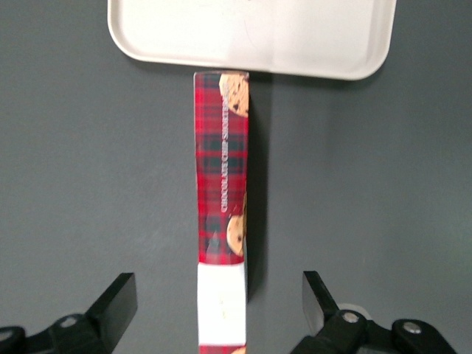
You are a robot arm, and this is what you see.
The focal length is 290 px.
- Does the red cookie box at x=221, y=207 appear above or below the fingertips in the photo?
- above
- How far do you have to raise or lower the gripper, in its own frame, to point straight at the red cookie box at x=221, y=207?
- up: 2.5 centimeters
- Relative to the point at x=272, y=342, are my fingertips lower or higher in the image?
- higher
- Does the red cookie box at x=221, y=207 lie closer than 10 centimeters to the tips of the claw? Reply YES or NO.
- YES
